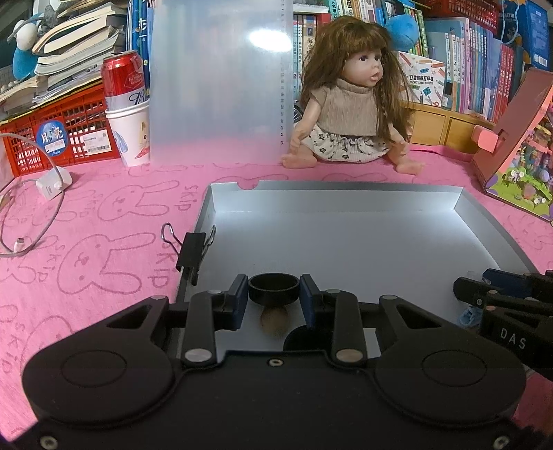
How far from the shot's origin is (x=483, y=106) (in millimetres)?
433

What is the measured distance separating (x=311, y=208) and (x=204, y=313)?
0.186m

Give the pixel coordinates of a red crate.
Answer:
(59, 135)

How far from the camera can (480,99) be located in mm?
423

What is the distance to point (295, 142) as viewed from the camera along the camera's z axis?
0.347m

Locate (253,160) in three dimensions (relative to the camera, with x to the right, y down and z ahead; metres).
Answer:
(-0.032, -0.083, 0.366)

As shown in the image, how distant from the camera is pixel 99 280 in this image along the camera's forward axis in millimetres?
182

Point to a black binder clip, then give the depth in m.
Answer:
(190, 251), 0.165 m

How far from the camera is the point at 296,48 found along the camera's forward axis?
1.082 ft

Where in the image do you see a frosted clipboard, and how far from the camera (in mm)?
(218,87), 341 mm

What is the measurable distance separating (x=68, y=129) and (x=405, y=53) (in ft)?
2.155

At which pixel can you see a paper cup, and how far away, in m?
[128,114], 0.313 m

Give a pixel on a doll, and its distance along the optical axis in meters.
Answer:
(346, 114), 0.353 meters

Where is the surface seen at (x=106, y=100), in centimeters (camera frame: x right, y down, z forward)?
(-25.2, -17.6, 29.4)

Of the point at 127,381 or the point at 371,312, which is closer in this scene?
the point at 127,381

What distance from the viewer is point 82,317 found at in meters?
0.150

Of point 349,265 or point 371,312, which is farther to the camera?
point 349,265

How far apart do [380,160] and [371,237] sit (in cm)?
20.3

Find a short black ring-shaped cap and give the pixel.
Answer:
(273, 298)

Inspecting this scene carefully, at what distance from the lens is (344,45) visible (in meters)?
0.274

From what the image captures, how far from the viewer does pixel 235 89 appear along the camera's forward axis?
0.343 m

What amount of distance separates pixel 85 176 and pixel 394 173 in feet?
1.640

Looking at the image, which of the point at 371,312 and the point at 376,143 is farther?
the point at 376,143
